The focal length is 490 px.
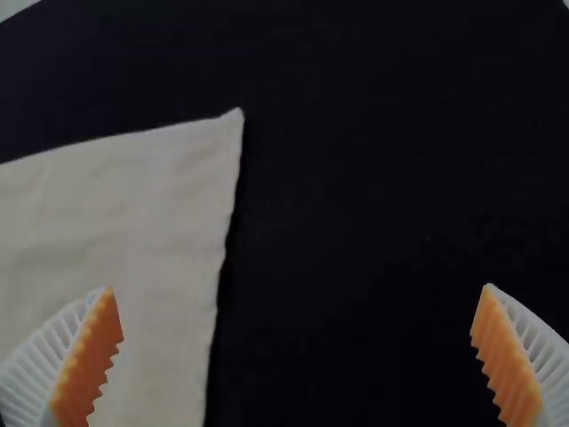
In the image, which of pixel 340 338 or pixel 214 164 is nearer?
pixel 340 338

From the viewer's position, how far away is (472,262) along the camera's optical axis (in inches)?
11.04

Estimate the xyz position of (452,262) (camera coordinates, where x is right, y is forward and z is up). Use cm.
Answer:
(9.8, 28.5, -2.4)

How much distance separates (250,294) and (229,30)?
0.944 ft

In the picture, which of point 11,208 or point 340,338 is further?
point 11,208

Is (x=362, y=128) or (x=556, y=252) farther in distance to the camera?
(x=362, y=128)

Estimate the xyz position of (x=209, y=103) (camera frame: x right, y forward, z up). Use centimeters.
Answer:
(-7.1, 41.2, 10.5)

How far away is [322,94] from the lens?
15.00 inches

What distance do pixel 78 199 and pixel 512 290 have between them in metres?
0.354

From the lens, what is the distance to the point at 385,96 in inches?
14.29

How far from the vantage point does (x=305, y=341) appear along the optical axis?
287 mm

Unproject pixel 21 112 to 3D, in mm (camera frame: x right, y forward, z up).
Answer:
(-340, 513, 141)

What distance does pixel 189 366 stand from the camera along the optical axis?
0.970 feet

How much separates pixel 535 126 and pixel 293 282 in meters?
0.209

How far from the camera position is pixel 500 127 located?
0.321 meters

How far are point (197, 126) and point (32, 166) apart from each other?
20.1 cm

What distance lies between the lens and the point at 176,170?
38.1 centimetres

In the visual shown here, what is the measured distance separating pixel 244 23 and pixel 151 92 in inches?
4.62

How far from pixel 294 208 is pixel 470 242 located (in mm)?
121

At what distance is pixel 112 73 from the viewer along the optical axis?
0.487m

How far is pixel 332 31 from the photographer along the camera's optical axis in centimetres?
41.9
